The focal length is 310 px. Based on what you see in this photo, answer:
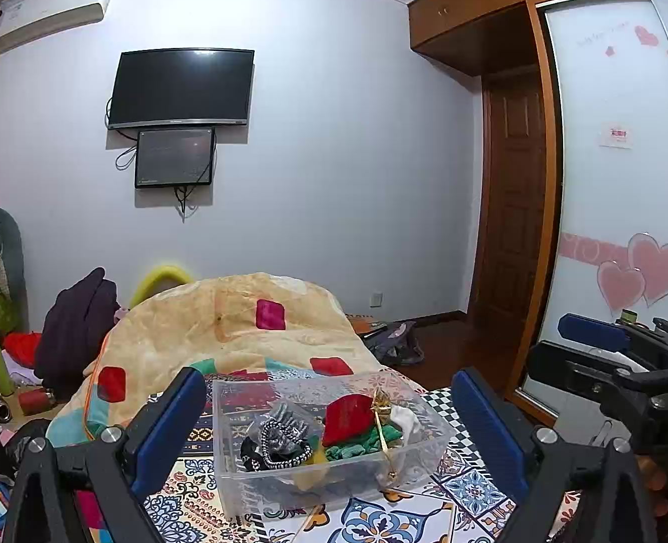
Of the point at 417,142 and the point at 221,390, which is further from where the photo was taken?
the point at 417,142

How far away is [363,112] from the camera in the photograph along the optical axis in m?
1.70

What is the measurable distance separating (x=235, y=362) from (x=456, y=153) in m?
2.15

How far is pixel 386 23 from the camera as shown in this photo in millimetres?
1601

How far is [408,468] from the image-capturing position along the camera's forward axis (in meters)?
0.28

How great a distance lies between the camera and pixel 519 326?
72.71 inches

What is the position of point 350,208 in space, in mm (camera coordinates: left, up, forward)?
(-99, 379, 1809)

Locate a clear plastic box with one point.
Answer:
(250, 481)

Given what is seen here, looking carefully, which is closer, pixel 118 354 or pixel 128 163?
pixel 118 354

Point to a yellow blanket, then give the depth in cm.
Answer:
(240, 321), 78.3 cm

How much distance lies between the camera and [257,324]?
801 mm

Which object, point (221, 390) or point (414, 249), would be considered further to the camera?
point (414, 249)

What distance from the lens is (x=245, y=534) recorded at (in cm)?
20.3

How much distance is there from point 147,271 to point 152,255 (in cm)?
9.3

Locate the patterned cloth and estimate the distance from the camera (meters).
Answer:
[379,541], 0.209 meters

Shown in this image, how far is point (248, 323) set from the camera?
790mm

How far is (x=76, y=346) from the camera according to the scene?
1.912ft

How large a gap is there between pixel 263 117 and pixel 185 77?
0.49 m

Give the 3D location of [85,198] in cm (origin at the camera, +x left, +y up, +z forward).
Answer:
(126.2, 39.2, 115.2)

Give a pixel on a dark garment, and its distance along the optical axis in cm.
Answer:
[75, 326], 60.9 cm

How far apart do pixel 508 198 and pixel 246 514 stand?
2299 millimetres
